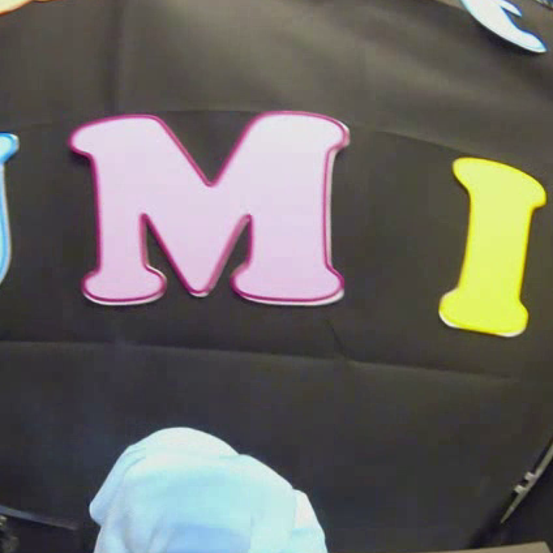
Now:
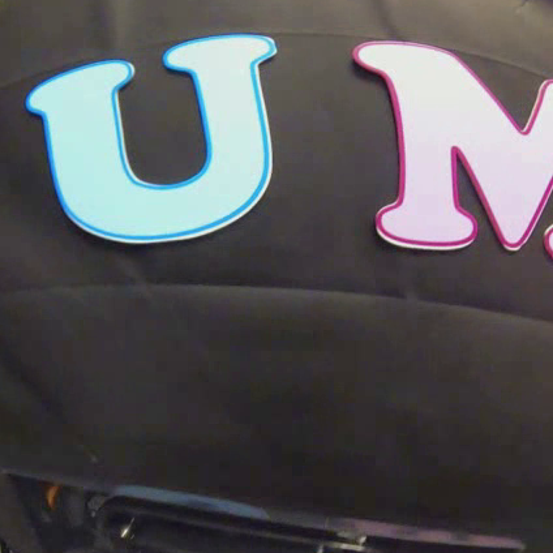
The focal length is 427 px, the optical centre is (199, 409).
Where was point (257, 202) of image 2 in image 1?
[3, 278]
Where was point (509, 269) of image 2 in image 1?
[204, 311]
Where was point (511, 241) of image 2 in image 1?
[198, 289]
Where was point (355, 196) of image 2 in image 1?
[70, 265]
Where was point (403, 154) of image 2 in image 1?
[100, 227]
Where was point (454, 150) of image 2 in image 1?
[142, 216]
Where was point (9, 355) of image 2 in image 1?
out of view
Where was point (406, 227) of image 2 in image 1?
[104, 289]
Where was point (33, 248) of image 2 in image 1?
out of view
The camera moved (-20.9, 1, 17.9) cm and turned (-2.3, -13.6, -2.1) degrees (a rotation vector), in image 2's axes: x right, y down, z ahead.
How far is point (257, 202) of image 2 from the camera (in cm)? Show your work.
Match in image 1: (3, 278)
Lens distortion: too large to triangulate
Depth by eye ~ 42.2 cm
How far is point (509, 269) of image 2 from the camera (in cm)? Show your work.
Match in image 1: (204, 311)
Lens distortion: too large to triangulate
Depth by eye ~ 36.3 cm
